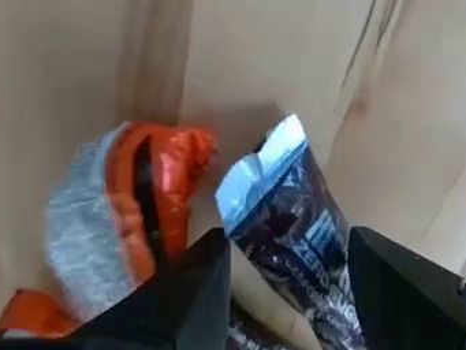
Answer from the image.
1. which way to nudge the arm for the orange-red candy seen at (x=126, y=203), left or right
left
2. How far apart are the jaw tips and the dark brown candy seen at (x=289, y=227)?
1 cm
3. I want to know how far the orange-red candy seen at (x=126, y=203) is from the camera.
9 cm
